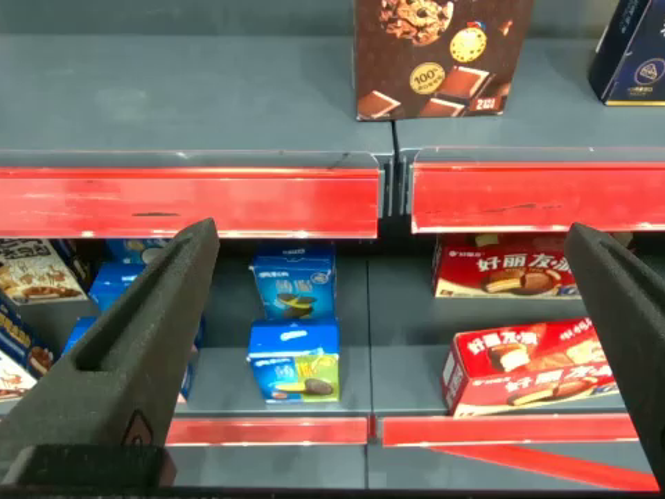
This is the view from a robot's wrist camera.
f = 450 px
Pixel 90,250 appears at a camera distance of 70.8 cm.
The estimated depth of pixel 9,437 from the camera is 6.4 cm.
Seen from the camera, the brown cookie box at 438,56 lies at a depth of 25.3 cm.
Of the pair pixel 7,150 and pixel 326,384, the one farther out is pixel 326,384.
